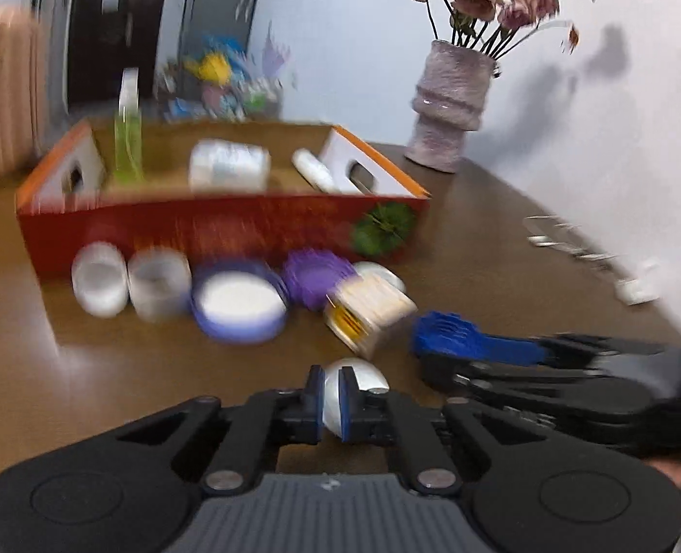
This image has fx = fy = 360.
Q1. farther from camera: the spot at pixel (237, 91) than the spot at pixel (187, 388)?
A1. yes

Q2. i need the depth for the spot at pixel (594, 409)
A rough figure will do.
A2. approx. 12 cm

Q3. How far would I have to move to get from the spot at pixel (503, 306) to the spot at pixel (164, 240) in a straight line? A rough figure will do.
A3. approx. 30 cm

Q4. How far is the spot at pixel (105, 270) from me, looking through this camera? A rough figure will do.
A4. approx. 21 cm

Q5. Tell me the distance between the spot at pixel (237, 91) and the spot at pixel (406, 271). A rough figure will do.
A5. approx. 195 cm

